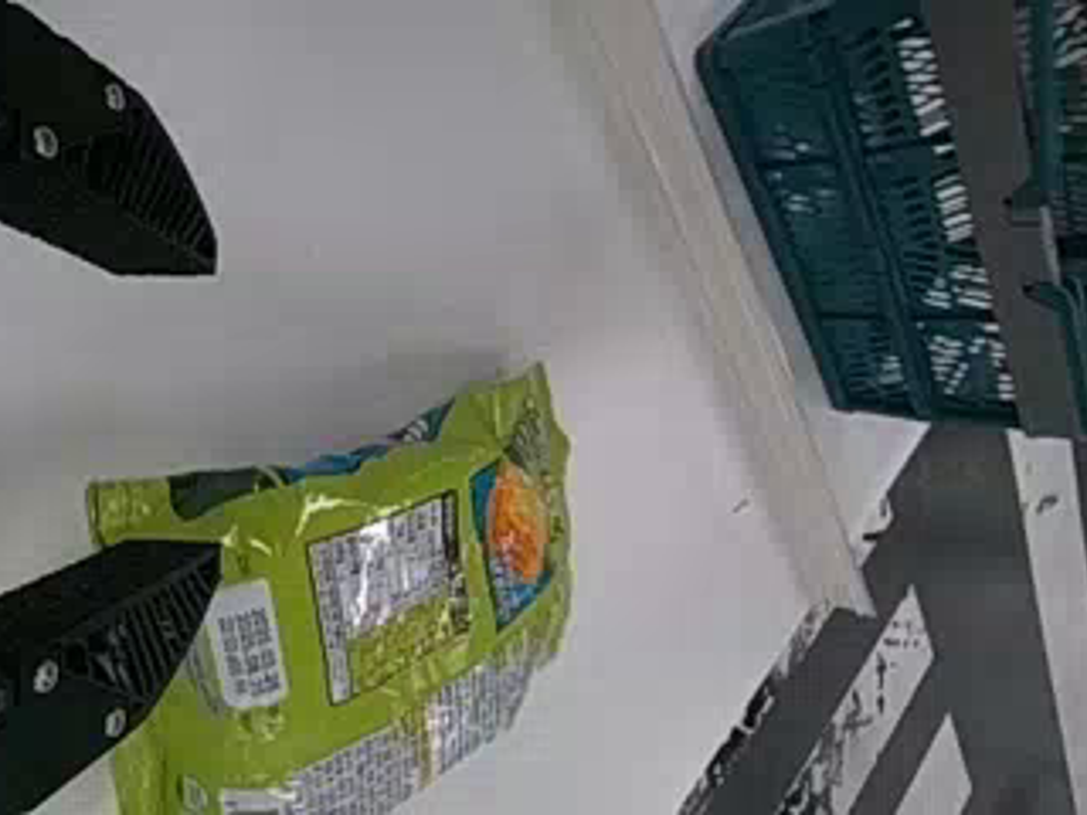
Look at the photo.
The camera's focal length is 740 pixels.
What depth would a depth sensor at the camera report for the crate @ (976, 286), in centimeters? 42.0 centimetres
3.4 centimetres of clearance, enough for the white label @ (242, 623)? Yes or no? yes
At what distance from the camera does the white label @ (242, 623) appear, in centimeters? 24.2 centimetres
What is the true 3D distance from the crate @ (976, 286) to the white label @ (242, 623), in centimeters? 43.0 centimetres
